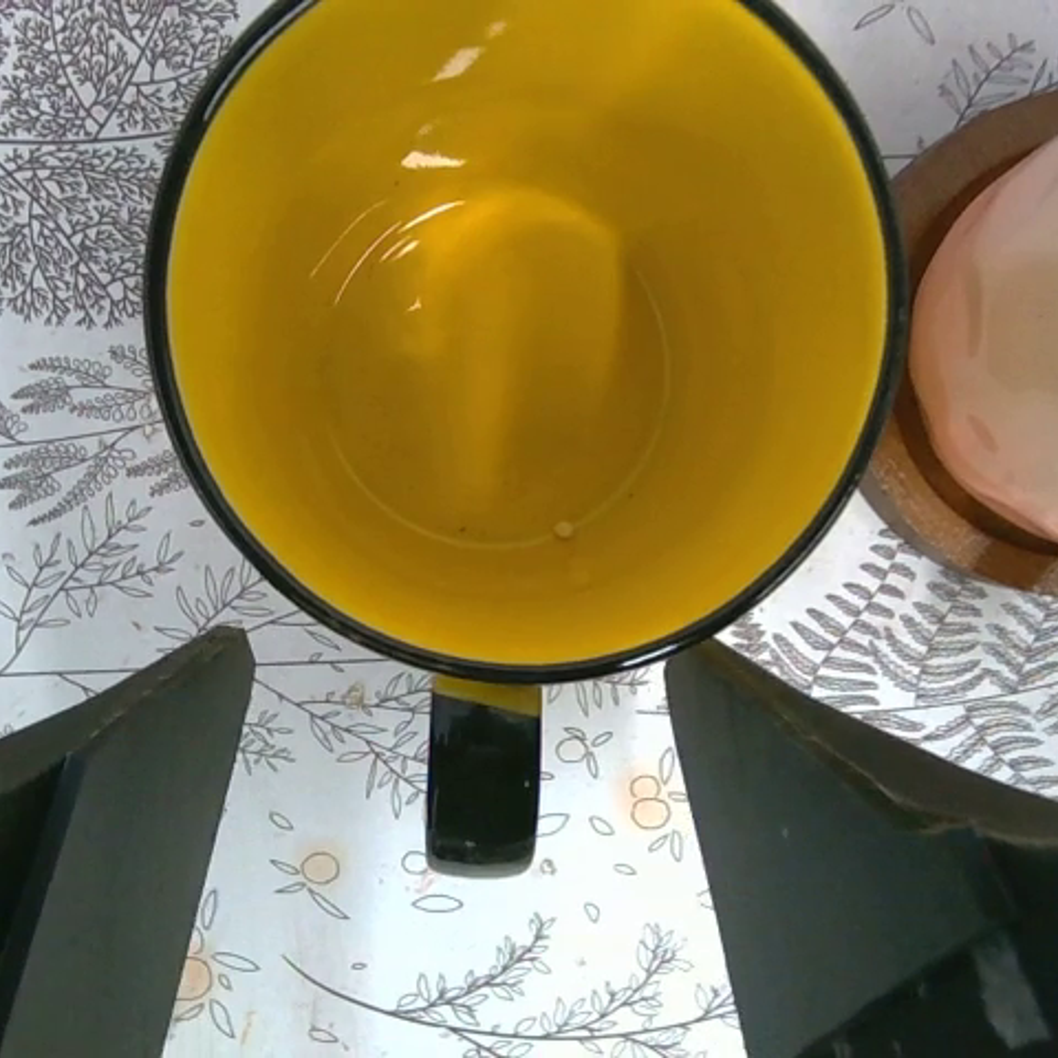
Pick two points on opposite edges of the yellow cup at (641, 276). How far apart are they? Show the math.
Actual size ≈ 8.5 cm
Edge pixels: (231, 538), (867, 133)
Size in pixels = sqrt((867 - 231)^2 + (538 - 133)^2) = 754 px
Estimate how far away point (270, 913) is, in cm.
20.0
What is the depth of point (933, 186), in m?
0.18
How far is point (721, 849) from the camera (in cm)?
11.9
